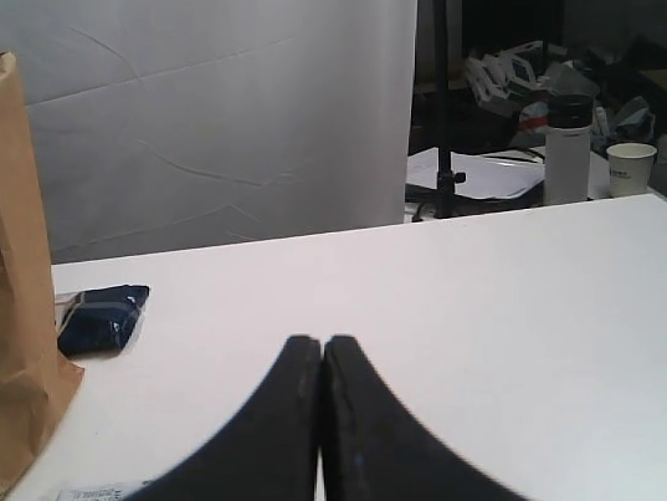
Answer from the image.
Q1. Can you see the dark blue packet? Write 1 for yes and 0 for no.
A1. 1

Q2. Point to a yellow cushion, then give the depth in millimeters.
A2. Not in this picture.

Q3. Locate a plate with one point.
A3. Not visible.

